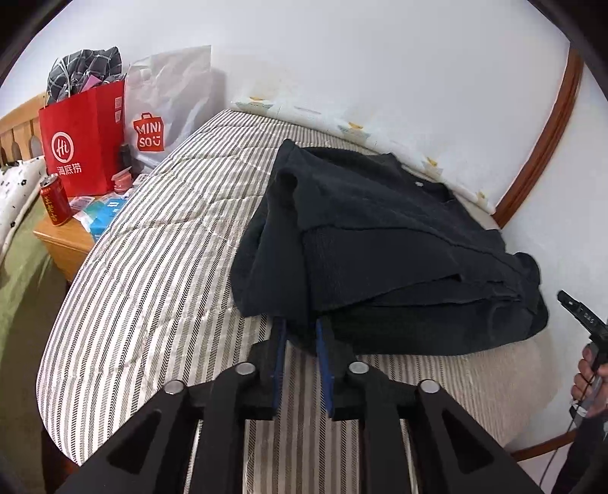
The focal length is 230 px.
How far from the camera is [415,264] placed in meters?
0.191

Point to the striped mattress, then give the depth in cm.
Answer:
[159,243], 18.2 cm

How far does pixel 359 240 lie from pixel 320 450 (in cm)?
16.1

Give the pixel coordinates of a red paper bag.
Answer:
(83, 140)

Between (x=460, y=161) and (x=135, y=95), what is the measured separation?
85.4cm

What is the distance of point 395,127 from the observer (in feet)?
1.606

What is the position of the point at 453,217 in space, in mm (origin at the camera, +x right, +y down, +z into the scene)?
(295, -85, 372)

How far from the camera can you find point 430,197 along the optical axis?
0.395m

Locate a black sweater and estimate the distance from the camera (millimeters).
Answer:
(380, 243), 190 millimeters

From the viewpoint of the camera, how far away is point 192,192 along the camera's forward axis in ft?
0.775

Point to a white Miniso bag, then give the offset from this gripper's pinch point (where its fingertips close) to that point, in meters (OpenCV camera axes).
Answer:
(159, 110), offset (-0.300, -0.359, 0.223)

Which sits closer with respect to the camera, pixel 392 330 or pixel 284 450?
pixel 284 450

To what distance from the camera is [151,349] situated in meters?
0.128

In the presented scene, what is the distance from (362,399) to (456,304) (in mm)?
186

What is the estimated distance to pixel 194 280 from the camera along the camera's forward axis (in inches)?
6.76

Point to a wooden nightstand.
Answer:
(64, 239)

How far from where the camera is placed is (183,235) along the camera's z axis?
0.645 ft

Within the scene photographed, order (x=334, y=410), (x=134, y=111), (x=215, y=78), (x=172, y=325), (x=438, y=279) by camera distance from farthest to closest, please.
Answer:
(x=215, y=78)
(x=134, y=111)
(x=438, y=279)
(x=172, y=325)
(x=334, y=410)

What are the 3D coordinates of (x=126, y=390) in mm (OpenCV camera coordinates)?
(-113, 83, 103)

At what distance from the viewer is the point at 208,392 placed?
0.232 ft

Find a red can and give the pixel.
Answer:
(54, 201)

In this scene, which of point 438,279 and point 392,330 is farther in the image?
point 438,279

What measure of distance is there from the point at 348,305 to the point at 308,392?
0.067 metres
